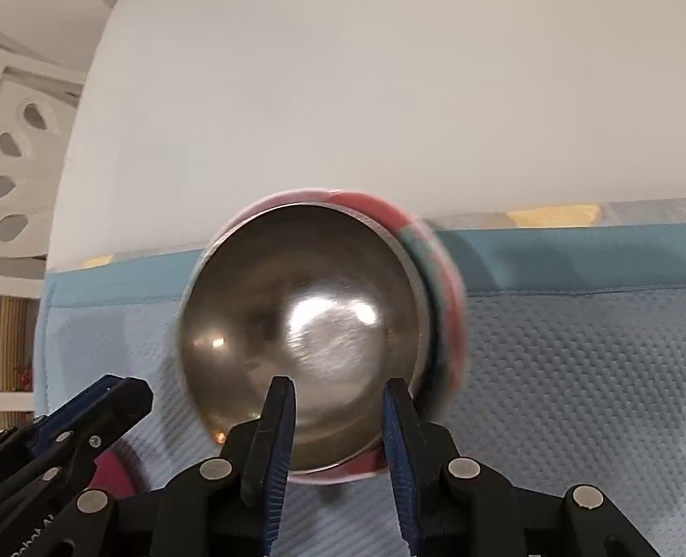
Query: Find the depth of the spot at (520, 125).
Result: Approximately 22.1 centimetres.
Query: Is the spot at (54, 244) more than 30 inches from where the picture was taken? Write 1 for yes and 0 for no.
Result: 0
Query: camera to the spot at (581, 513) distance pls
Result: Estimated at 6.0 centimetres.
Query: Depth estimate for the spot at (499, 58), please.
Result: 23.1 centimetres from the camera.
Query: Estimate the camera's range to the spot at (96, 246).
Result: Maybe 35.3 centimetres.
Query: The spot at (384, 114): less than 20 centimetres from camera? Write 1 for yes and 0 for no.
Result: 0
